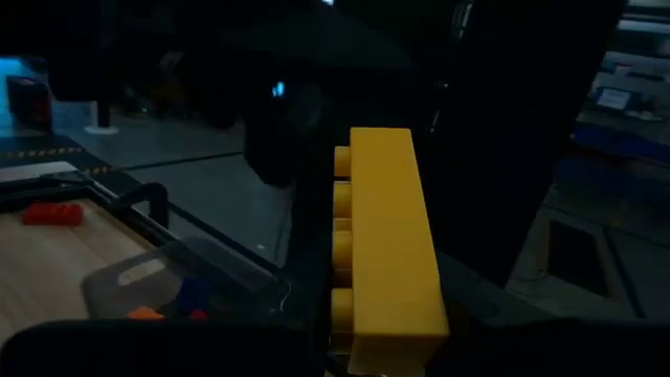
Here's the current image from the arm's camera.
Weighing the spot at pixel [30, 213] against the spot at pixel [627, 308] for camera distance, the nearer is the spot at pixel [30, 213].
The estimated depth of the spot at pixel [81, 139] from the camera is 2.92 m.
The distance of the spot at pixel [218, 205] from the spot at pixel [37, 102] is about 2.14 m.
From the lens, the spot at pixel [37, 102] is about 3.03 m away.
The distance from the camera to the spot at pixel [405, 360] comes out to 0.08 m.
